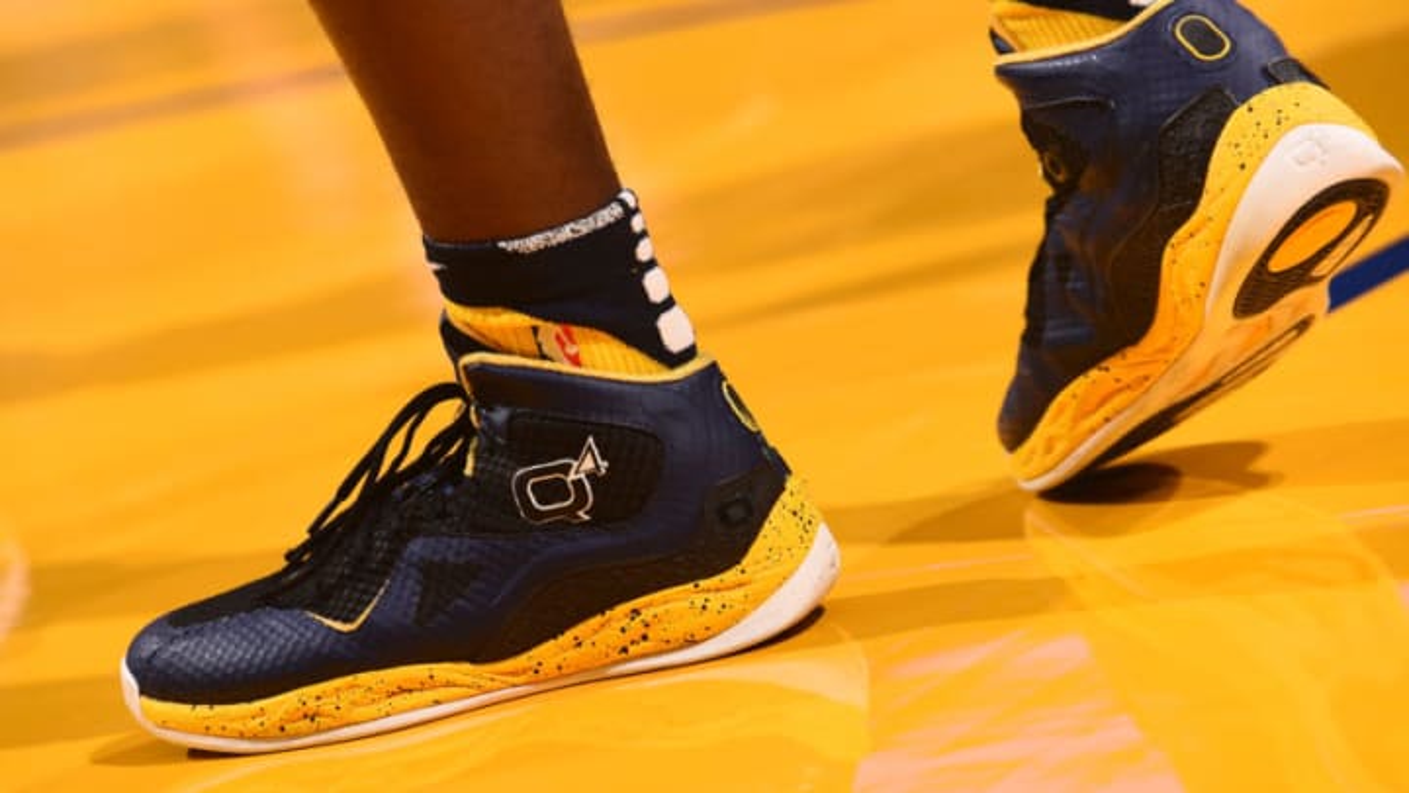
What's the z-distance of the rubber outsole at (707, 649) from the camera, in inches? Roughly 44.3 inches from the viewpoint.
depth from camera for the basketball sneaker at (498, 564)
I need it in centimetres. 112.2 centimetres.
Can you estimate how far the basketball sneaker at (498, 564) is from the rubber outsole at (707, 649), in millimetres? The distance is about 98 millimetres.
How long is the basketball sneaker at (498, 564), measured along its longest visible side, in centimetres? Roughly 30.2 centimetres.
